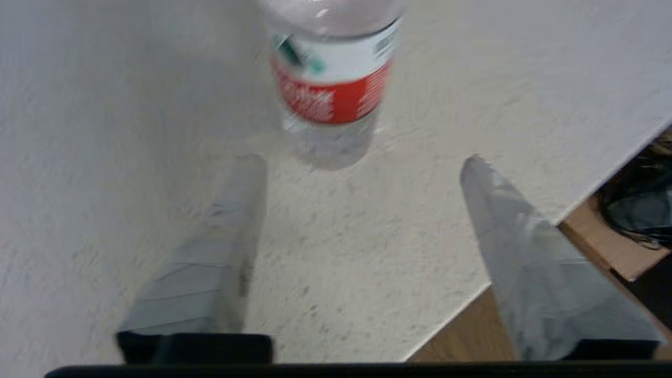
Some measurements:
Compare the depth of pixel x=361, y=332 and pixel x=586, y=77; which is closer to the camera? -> pixel x=361, y=332
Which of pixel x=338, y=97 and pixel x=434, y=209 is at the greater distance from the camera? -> pixel x=434, y=209
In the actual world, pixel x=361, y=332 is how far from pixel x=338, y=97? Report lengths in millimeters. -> around 130 millimeters
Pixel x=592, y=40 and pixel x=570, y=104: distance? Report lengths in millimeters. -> around 85 millimeters
